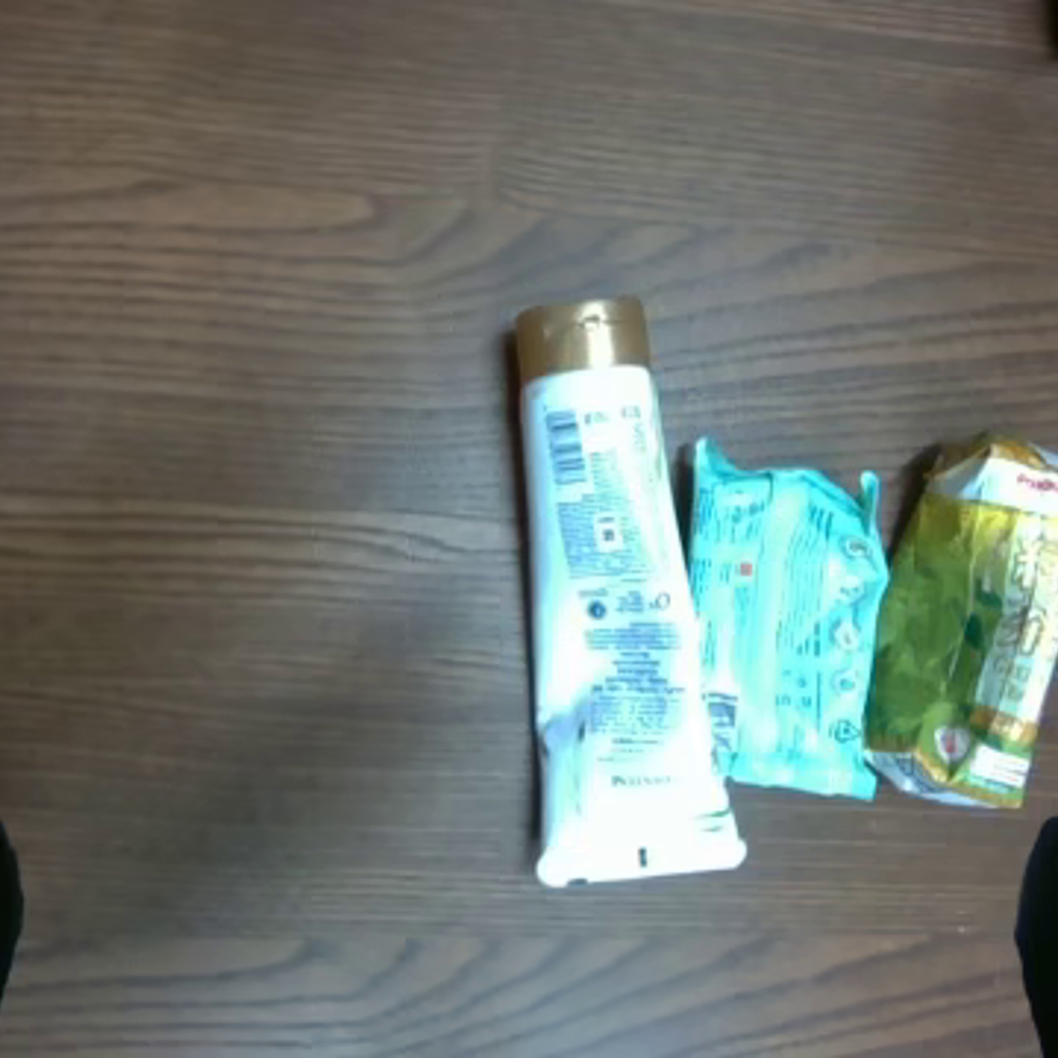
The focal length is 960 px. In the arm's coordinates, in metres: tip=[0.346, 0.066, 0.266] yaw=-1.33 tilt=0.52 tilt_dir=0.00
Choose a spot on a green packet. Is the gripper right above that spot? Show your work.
Green packet: pixel (783, 533)
Spot straight below the gripper: (402, 652)
Offset right in the image: about 0.142 m
Offset up in the image: about 0.047 m
Image right, in the arm's axes = (cos(yaw), sin(yaw)) = (cos(-1.33), sin(-1.33)) = (0.238, -0.971)
Image up, in the arm's axes = (-sin(yaw), cos(yaw)) = (0.971, 0.238)
Move = offset right * image right + offset up * image up = 0.142 * (0.238, -0.971) + 0.047 * (0.971, 0.238) = (0.079, -0.127) m
Target = tip + move = (0.346, 0.066) + (0.079, -0.127) = (0.425, -0.061) m
Distance to move = sqrt(0.079^2 + (-0.127)^2) = 0.150 m
Lined up (within 0.02 m)? 0.150 >= 0.02, so no
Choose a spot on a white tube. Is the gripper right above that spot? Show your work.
White tube: pixel (633, 812)
Spot straight below the gripper: (402, 652)
Offset right in the image: about 0.083 m
Offset up in the image: about -0.054 m
Image right, in the arm's axes = (cos(yaw), sin(yaw)) = (cos(-1.33), sin(-1.33)) = (0.238, -0.971)
Image up, in the arm's axes = (-sin(yaw), cos(yaw)) = (0.971, 0.238)
Move = offset right * image right + offset up * image up = 0.083 * (0.238, -0.971) + (-0.054) * (0.971, 0.238) = (-0.033, -0.093) m
Target = tip + move = (0.346, 0.066) + (-0.033, -0.093) = (0.313, -0.027) m
Distance to move = sqrt((-0.033)^2 + (-0.093)^2) = 0.099 m
Lined up (within 0.02 m)? 0.099 >= 0.02, so no
